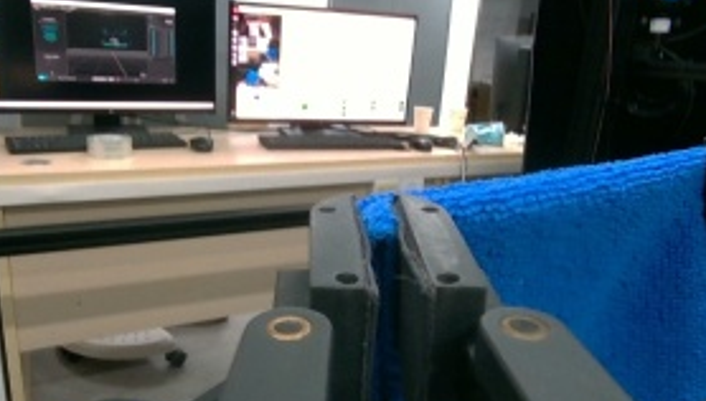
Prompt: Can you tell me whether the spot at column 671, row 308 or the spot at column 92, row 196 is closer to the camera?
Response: the spot at column 671, row 308

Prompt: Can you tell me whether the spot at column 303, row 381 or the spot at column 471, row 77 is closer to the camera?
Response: the spot at column 303, row 381

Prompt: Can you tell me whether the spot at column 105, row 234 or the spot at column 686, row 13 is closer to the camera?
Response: the spot at column 105, row 234

